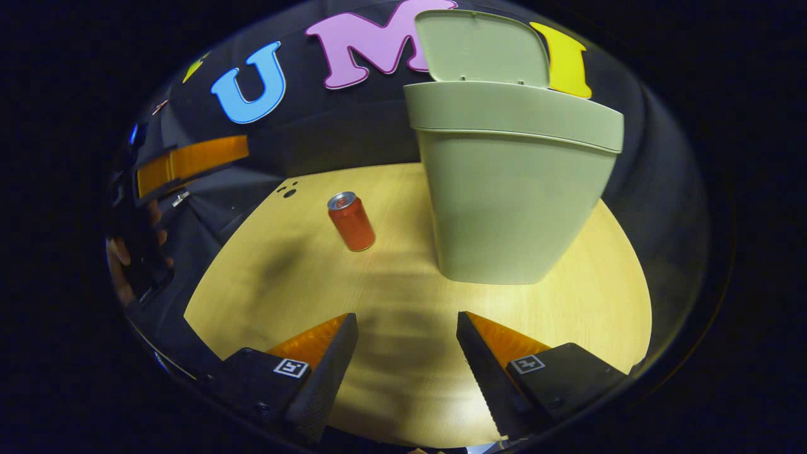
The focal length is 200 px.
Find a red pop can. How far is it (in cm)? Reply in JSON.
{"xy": [345, 210], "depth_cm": 32.0}
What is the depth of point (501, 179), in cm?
14.4
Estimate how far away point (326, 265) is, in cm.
37.9
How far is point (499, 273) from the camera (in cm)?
25.0
